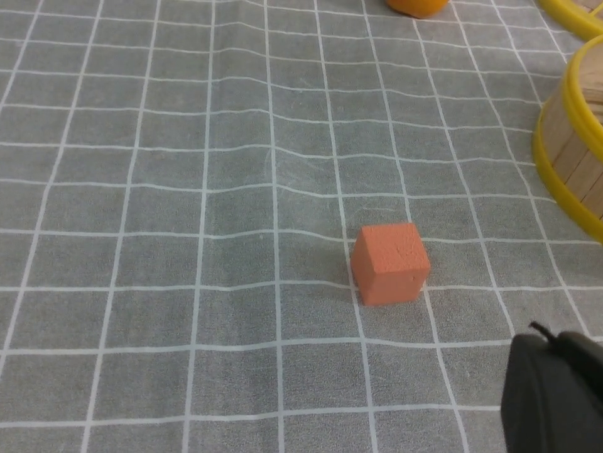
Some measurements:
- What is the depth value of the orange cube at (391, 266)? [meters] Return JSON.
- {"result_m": 0.325}
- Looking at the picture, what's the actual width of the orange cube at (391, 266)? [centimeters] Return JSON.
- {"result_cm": 4.8}
